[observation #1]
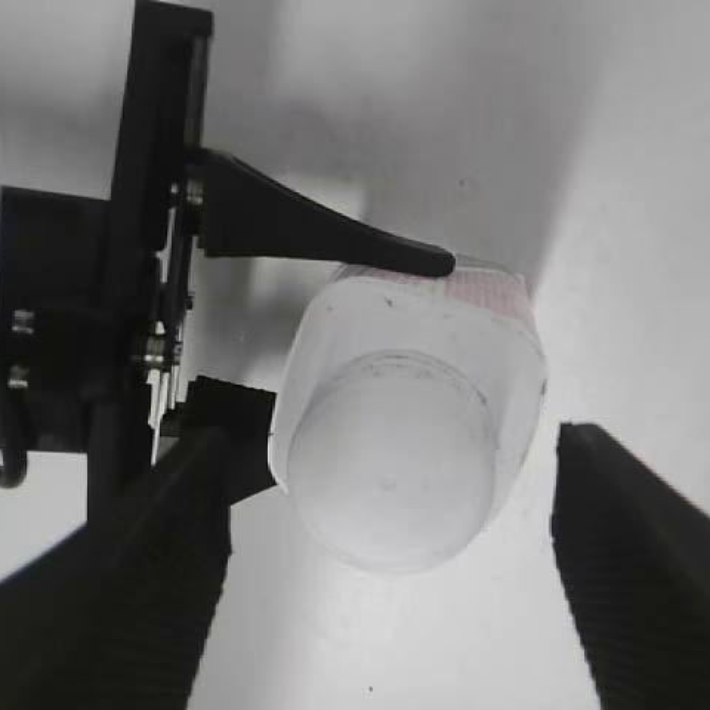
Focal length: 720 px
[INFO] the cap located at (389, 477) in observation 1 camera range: 132 millimeters
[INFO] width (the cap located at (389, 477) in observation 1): 38 millimeters
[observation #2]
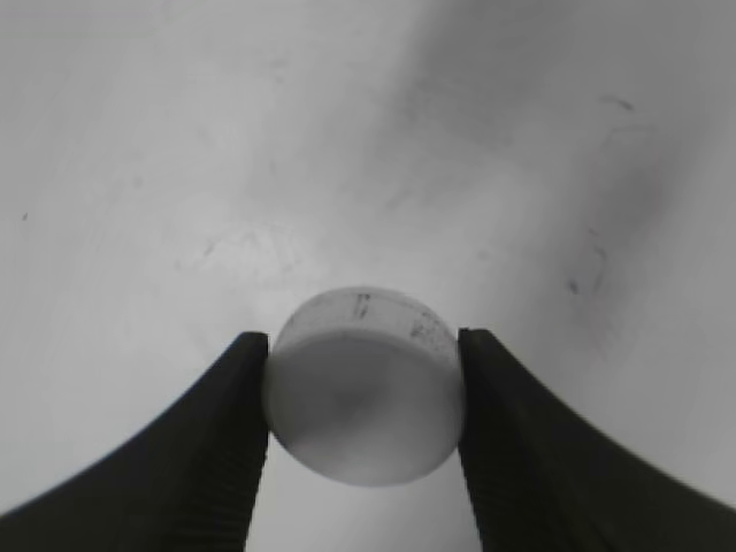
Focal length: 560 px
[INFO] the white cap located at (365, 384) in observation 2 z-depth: 99 millimeters
